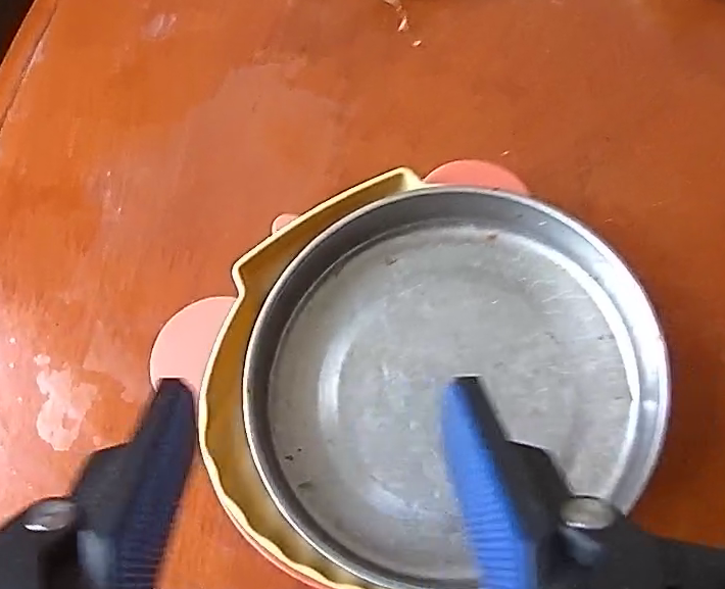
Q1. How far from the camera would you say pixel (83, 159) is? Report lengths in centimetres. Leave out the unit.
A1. 25.7

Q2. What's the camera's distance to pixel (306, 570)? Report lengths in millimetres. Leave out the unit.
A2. 178

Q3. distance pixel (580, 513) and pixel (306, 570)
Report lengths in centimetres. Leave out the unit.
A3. 12.0

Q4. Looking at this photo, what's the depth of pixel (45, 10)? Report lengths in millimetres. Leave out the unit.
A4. 286

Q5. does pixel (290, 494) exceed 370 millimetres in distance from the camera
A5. no

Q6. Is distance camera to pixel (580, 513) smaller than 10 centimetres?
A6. yes

